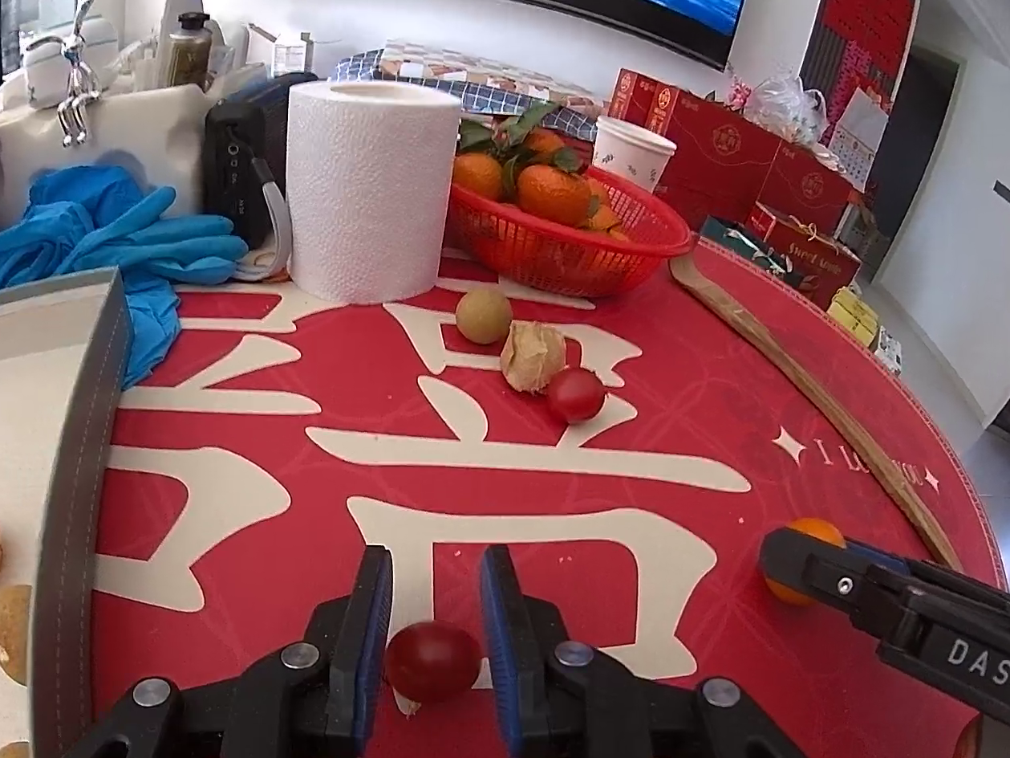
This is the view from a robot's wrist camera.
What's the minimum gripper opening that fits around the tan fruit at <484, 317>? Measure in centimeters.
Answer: Edge to edge, the tan fruit at <484, 317> spans 2.4 cm.
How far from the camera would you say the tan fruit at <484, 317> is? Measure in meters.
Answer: The camera is separated from the tan fruit at <484, 317> by 0.206 m.
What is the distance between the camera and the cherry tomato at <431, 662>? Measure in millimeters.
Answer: The depth of the cherry tomato at <431, 662> is 106 mm.
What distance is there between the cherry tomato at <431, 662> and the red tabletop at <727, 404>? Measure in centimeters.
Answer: The straight-line distance between the cherry tomato at <431, 662> and the red tabletop at <727, 404> is 20.9 cm.
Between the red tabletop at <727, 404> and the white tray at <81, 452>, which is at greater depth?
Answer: Measured from the camera, the farther of the red tabletop at <727, 404> and the white tray at <81, 452> is the red tabletop.
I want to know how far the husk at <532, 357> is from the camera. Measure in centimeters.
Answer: Looking through the camera, the husk at <532, 357> is about 18.9 cm away.
